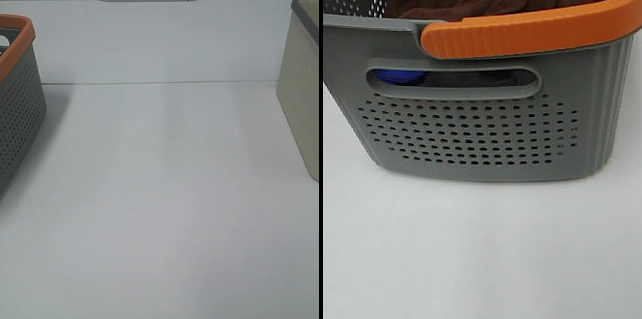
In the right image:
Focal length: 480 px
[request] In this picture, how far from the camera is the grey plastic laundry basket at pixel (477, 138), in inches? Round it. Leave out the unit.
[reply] 15
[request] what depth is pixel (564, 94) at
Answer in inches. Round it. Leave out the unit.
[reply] 13
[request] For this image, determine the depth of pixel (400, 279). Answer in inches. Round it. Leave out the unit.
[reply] 16
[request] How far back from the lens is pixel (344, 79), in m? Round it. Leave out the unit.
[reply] 0.34
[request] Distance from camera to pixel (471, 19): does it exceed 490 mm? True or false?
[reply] False
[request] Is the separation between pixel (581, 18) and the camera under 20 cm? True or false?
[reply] False
